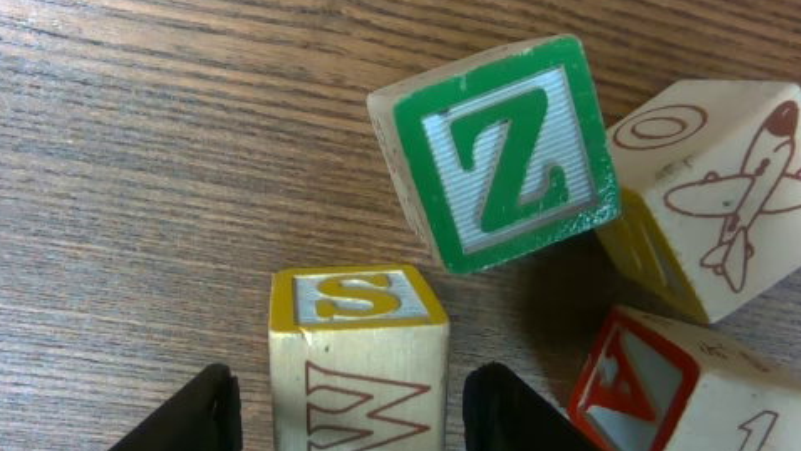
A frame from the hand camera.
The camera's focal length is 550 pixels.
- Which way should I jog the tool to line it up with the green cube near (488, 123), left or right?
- right
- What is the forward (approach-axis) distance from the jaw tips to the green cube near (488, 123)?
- 0.7 cm
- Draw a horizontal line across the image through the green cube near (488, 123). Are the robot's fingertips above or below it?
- below
